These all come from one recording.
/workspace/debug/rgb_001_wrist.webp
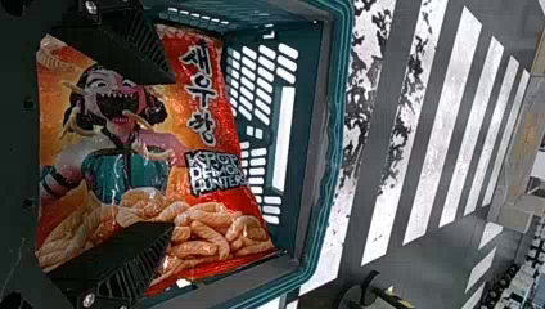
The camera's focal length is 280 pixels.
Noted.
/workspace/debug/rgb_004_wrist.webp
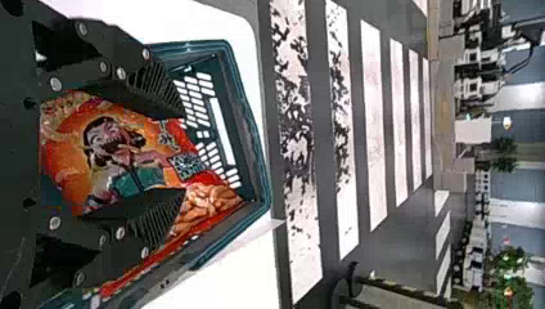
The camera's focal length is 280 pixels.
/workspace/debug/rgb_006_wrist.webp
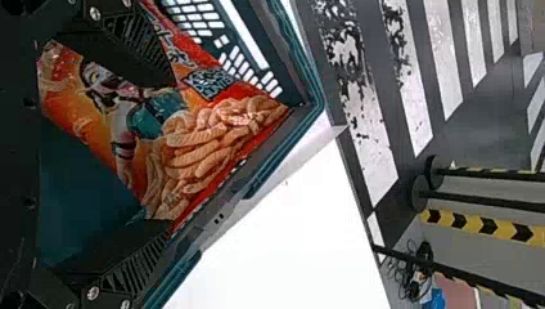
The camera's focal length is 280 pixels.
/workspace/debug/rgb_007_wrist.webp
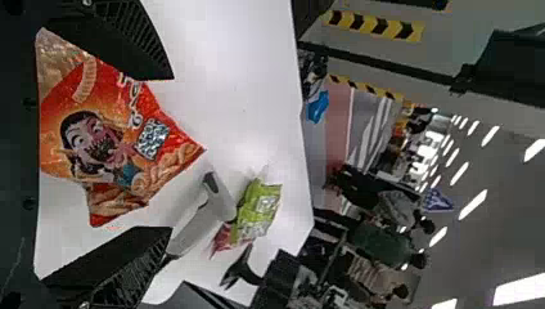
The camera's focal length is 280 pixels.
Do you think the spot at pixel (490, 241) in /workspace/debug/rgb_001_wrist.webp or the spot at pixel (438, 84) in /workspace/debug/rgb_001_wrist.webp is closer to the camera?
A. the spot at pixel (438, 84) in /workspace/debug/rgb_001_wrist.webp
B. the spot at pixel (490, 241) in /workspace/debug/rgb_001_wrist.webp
A
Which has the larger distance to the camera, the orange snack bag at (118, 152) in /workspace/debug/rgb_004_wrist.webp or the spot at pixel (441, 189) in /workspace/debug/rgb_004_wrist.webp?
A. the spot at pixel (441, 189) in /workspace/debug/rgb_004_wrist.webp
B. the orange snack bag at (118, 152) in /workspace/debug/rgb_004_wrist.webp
A
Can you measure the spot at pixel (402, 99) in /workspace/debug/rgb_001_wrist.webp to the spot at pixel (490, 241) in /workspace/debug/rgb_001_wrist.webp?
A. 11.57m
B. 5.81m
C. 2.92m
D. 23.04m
B
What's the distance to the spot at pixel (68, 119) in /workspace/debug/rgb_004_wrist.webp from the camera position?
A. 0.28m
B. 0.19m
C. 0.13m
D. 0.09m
A
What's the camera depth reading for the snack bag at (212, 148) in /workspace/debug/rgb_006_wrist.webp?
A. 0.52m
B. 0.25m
B
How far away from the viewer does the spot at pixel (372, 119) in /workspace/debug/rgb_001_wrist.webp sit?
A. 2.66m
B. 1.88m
B
